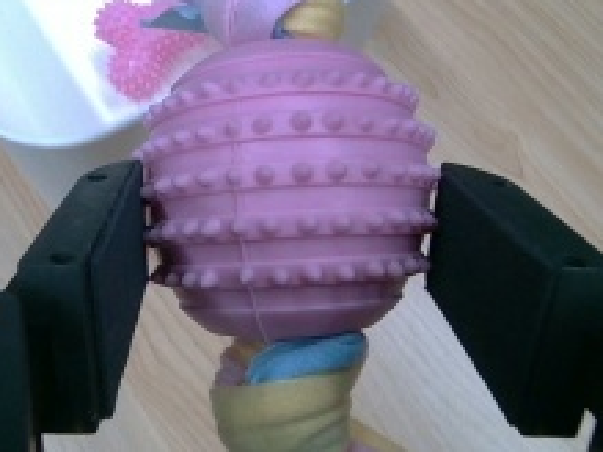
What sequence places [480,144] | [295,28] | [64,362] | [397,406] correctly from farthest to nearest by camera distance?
[480,144]
[397,406]
[295,28]
[64,362]

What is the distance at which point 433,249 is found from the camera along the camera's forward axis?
0.373 feet

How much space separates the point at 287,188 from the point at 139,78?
0.794ft

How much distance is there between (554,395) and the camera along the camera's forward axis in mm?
84

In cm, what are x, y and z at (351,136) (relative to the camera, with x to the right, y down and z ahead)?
(0.8, -1.4, 9.4)

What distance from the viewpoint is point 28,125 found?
0.32 m

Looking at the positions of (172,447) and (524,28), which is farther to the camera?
(524,28)

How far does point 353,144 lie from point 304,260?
0.065 feet

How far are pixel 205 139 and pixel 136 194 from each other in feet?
0.05

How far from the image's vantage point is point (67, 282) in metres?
0.07

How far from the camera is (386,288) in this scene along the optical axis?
98 mm

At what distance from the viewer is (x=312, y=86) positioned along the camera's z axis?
0.307ft

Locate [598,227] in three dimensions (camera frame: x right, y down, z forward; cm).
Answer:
(16.7, 0.0, 35.6)

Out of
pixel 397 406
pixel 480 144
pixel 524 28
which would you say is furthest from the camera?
pixel 524 28

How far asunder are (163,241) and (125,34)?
24.7cm

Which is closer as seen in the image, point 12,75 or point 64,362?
point 64,362

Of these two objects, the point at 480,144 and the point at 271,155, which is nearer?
the point at 271,155

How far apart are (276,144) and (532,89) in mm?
330

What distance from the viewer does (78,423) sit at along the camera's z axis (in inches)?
3.04

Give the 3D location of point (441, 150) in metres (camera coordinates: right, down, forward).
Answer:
(0.081, -0.045, 0.357)

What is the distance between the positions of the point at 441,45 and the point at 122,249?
33.5cm

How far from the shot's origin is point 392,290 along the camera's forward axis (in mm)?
100

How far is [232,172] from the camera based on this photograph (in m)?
0.09
